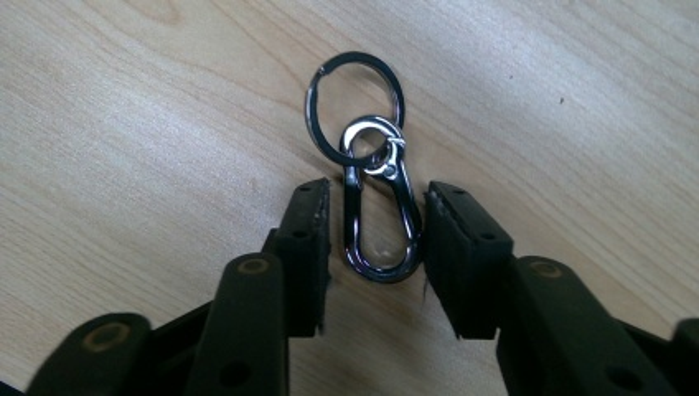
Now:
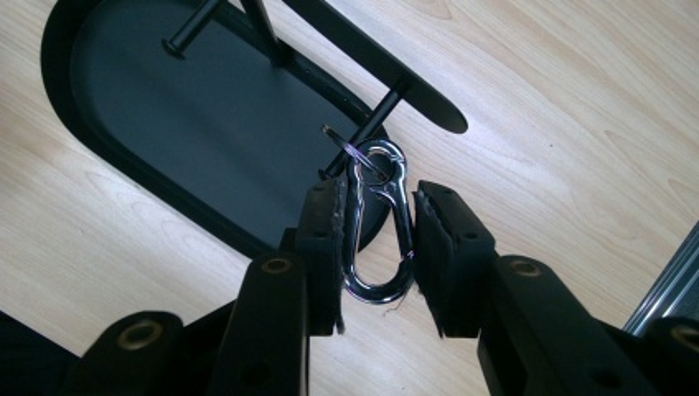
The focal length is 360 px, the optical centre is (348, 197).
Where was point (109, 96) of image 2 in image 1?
out of view
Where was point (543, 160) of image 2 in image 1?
out of view
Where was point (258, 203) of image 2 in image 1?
out of view
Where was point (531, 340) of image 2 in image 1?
on the gripper
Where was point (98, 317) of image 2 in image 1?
out of view
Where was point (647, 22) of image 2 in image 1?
out of view
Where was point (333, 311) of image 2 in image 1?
on the gripper
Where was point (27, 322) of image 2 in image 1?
out of view
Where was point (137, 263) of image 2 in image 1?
out of view
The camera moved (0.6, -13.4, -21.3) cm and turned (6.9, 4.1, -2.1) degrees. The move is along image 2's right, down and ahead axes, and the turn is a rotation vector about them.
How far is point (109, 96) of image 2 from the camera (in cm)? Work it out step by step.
Match in image 1: out of view, so can't triangulate
Depth ≈ 29.8 cm
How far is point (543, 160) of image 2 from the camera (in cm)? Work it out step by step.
Match in image 1: out of view, so can't triangulate
Depth ≈ 32.0 cm
